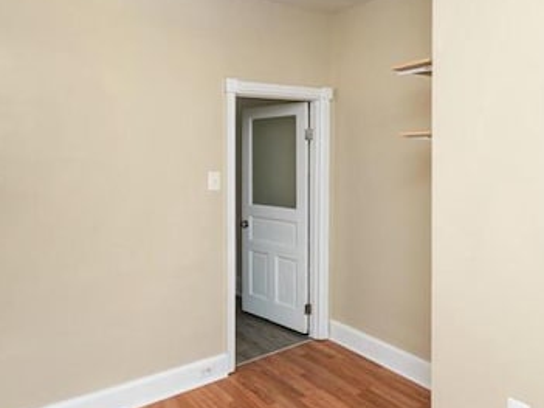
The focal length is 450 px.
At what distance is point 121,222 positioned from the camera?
8.50 feet

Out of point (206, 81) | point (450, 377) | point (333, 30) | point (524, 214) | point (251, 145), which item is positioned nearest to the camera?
point (524, 214)

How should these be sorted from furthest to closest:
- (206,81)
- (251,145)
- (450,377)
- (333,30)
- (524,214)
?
1. (251,145)
2. (333,30)
3. (206,81)
4. (450,377)
5. (524,214)

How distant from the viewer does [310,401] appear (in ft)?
9.12

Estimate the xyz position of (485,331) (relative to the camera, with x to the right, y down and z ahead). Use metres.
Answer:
(0.90, 0.52, 1.96)

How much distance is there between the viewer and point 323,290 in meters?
3.59

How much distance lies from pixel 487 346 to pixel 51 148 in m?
2.27

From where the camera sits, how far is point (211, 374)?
9.84 ft

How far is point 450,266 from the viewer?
2084 mm

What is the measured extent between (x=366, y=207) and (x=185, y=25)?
1.77 metres

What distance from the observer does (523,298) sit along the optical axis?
183 cm

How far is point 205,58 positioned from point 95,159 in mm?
932

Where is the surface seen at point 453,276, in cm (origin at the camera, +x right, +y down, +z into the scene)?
(81, 32, 207)

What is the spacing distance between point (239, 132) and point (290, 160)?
740 mm

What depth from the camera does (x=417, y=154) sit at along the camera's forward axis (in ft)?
9.48

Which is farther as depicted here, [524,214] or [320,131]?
[320,131]

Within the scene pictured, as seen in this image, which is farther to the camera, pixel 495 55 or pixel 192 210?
pixel 192 210

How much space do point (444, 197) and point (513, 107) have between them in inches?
19.5

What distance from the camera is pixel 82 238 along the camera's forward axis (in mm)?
2472

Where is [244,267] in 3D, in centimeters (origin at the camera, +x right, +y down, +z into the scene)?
(-26, 56, 418)

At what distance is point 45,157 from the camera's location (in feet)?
7.62

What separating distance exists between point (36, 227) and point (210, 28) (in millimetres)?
1550

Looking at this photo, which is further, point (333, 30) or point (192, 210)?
point (333, 30)
